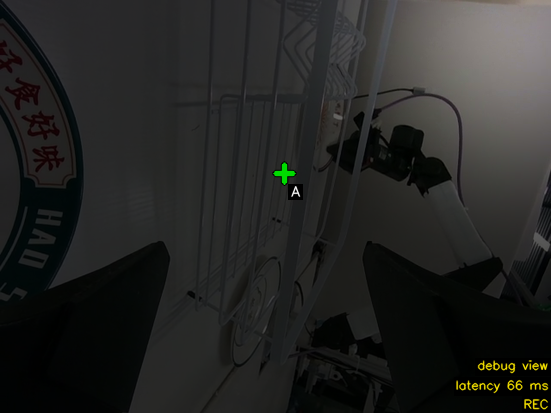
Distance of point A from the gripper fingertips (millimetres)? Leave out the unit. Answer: 404
